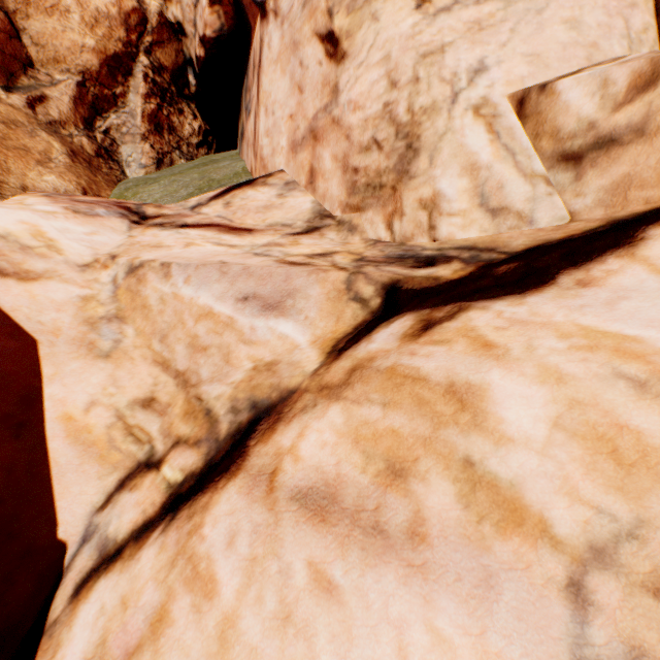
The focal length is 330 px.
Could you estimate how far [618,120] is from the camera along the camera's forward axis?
358cm

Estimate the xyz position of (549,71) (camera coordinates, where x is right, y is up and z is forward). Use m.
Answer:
(2.91, 3.43, 4.39)

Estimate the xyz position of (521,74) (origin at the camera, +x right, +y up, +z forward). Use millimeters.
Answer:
(2547, 3399, 4395)

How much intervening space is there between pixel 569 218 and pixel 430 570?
406 centimetres

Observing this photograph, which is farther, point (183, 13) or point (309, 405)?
point (183, 13)

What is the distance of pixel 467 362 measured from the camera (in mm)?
2371

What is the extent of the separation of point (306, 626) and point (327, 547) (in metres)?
0.40

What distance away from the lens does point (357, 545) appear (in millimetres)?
2023

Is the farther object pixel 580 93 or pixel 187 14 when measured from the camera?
pixel 187 14

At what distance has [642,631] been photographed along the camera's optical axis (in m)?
1.52

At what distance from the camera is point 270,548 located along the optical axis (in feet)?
7.09

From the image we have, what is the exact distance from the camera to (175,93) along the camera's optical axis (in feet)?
43.0

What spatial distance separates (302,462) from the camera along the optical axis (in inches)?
96.2

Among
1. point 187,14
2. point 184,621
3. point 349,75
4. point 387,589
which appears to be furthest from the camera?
point 187,14

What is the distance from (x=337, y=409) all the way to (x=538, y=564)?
1.50 m

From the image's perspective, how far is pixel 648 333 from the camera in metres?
2.12

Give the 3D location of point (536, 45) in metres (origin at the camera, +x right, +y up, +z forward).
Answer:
(2.82, 3.88, 4.51)

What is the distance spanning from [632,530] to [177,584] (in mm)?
2715

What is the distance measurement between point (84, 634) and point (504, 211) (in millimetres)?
5642

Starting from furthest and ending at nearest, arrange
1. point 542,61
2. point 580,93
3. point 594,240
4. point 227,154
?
point 227,154 > point 542,61 > point 580,93 > point 594,240

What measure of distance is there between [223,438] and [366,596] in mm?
1789

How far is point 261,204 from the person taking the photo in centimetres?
704

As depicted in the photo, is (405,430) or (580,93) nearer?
(405,430)
